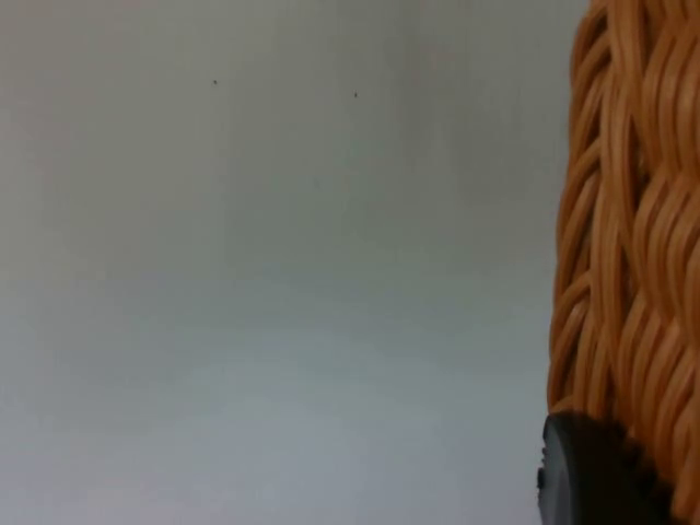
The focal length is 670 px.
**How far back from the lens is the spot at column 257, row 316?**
0.249 metres

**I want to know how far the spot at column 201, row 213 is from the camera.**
0.237 metres

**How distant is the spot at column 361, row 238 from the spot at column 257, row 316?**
0.051 metres

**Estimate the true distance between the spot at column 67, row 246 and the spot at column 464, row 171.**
0.157 metres

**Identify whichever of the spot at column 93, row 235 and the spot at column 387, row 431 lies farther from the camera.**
the spot at column 387, row 431

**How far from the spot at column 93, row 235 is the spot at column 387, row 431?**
0.138 metres

